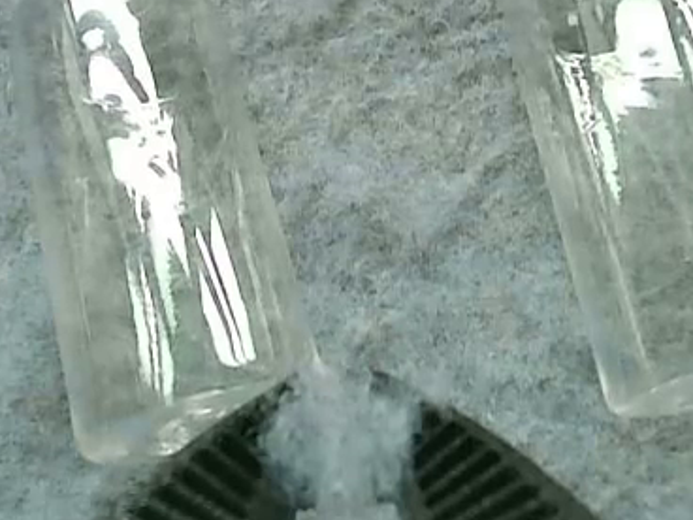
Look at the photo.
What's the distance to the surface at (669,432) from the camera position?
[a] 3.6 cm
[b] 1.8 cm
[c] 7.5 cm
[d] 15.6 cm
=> [d] 15.6 cm
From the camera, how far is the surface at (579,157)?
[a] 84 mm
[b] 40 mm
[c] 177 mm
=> [c] 177 mm
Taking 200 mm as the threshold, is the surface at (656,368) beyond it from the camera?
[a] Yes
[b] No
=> [b] No
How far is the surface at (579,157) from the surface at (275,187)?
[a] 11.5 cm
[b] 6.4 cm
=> [b] 6.4 cm
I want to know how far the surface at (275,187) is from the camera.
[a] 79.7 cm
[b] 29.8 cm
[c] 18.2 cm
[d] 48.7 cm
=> [c] 18.2 cm
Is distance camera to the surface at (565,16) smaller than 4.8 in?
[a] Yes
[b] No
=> [b] No
